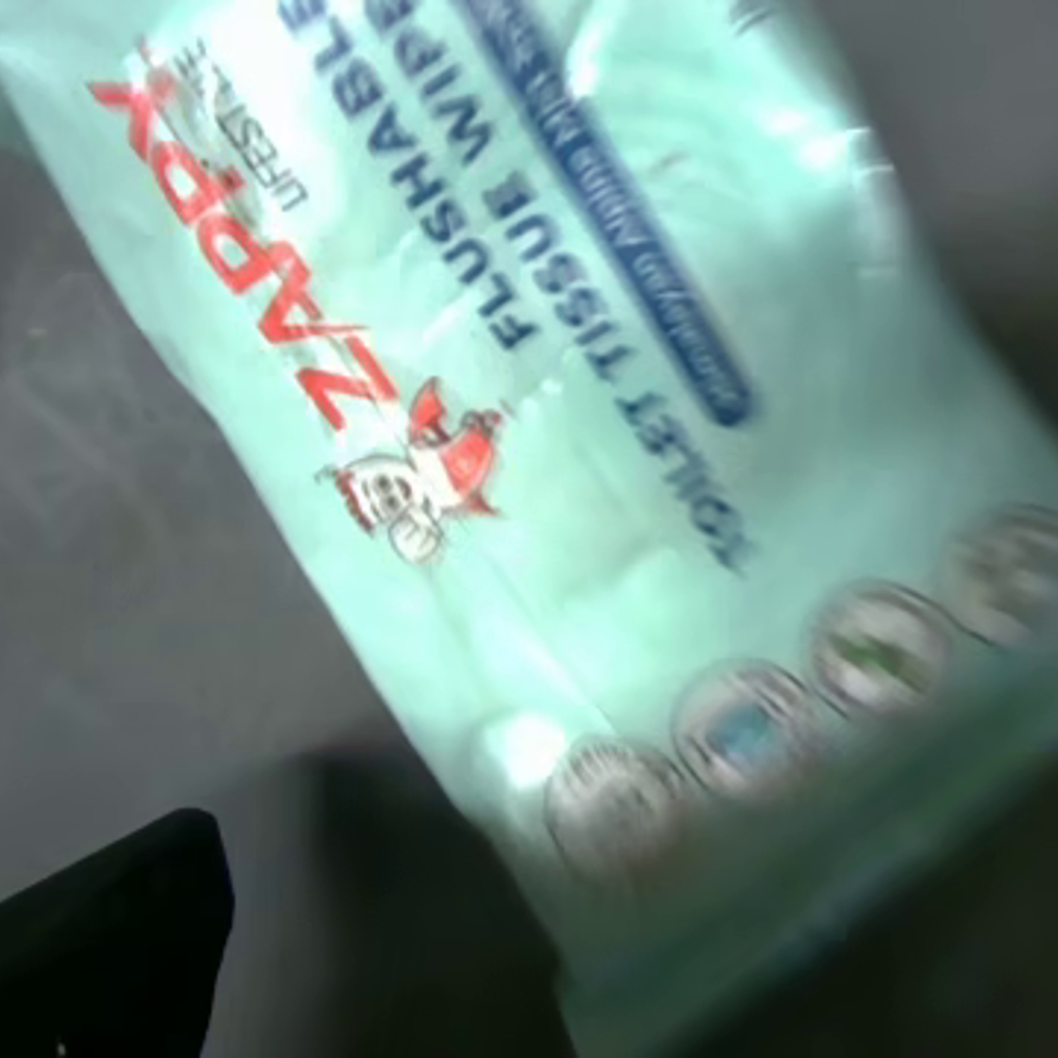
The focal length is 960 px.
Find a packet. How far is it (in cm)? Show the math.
Pixel: (747, 598)
Edges: (278, 520), (849, 102)
Size in pixels = sqrt((849 - 278)^2 + (520 - 102)^2) = 708 px
Real size ≈ 6.8 cm
Distance = focal length * real size / size in pixels = 960 * 6.8 / 708 = 9.2 cm
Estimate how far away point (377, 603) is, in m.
0.093
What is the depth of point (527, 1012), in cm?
11.8
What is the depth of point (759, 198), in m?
0.090
